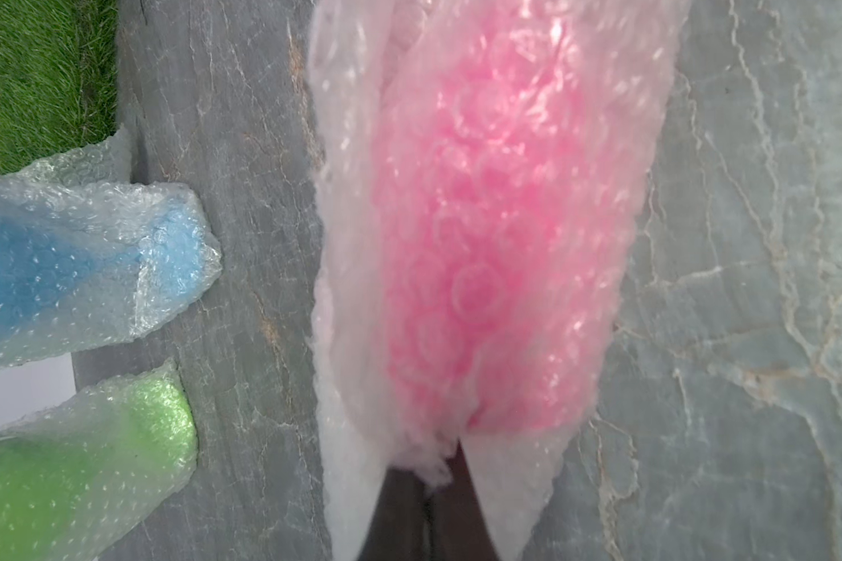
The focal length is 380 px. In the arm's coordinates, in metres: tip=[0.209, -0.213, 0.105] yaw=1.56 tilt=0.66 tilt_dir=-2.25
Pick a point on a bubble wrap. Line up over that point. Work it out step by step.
Bubble wrap: at (28, 498)
Spot straight below the gripper: (525, 328)
Gap right in the picture ≈ -0.252 m
Gap up in the picture ≈ -0.106 m
Picture right, in the arm's axes = (cos(yaw), sin(yaw)) = (cos(1.56), sin(1.56)) = (0.011, 1.000)
Picture up, in the arm's axes = (-sin(yaw), cos(yaw)) = (-1.000, 0.011)
Move = gap right · picture right + gap up · picture up = -0.252 · (0.011, 1.000) + (-0.106) · (-1.000, 0.011) = (0.103, -0.253) m
Goal = tip + move = (0.209, -0.213) + (0.103, -0.253) = (0.312, -0.466) m
Length of the move = √(0.103² + (-0.253)²) = 0.273 m
Lined up before the move (within 0.02 m)? 0.273 ≥ 0.02, so no
